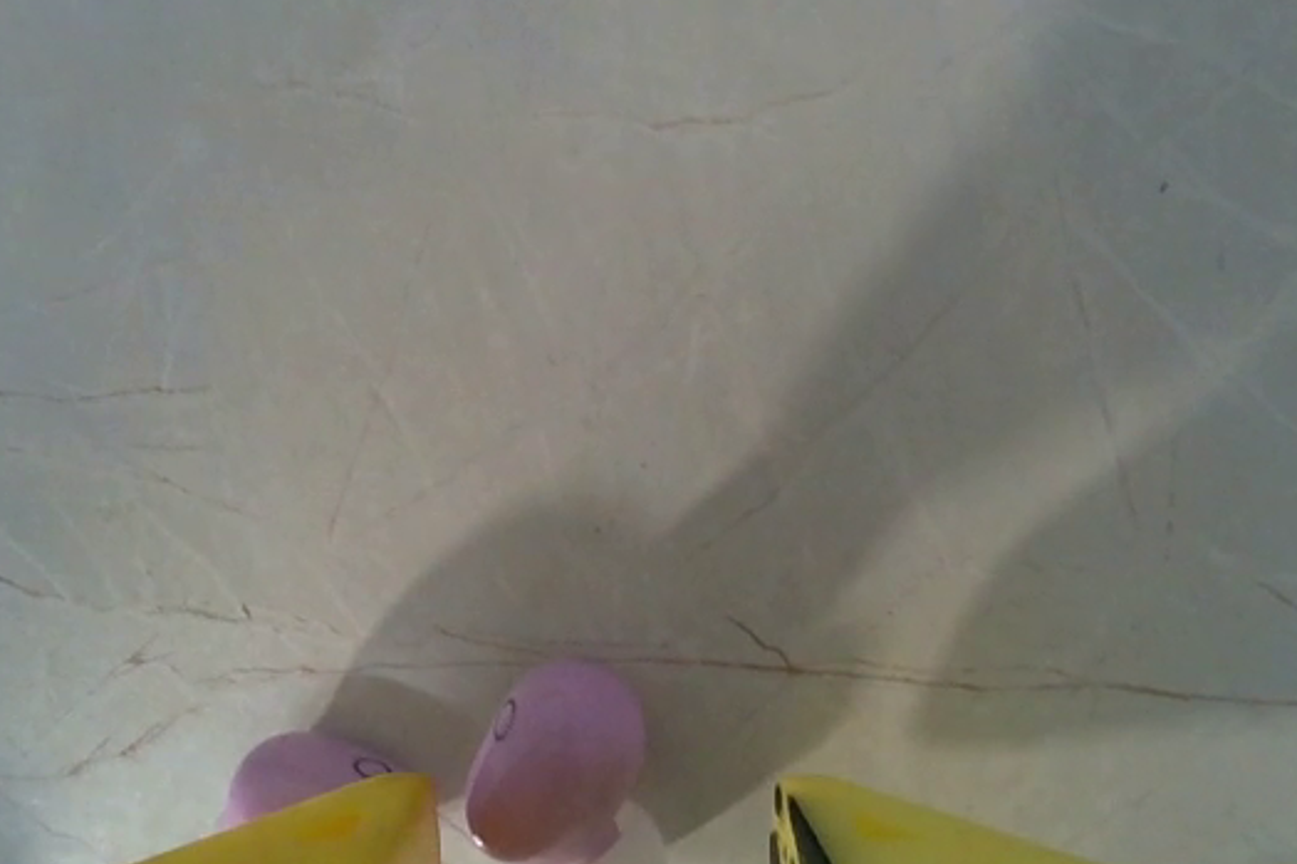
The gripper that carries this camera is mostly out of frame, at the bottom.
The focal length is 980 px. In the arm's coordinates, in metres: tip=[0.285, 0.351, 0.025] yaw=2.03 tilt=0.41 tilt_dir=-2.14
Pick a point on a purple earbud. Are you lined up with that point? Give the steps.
Purple earbud: pixel (558, 763)
Spot straight below the gripper: (603, 825)
Gap right in the image ≈ -0.004 m
Gap up in the image ≈ 0.006 m
Image right, in the arm's axes = (cos(yaw), sin(yaw)) = (cos(2.03), sin(2.03)) = (-0.443, 0.896)
Image up, in the arm's axes = (-sin(yaw), cos(yaw)) = (-0.896, -0.443)
Move = gap right × image right + gap up × image up = -0.004 × (-0.443, 0.896) + 0.006 × (-0.896, -0.443) = (-0.004, -0.006) m
Target = tip + move = (0.285, 0.351) + (-0.004, -0.006) = (0.281, 0.345) m
Length of the move = √((-0.004)² + (-0.006)²) = 0.007 m
Lined up (within 0.02 m)? 0.007 < 0.02, so yes
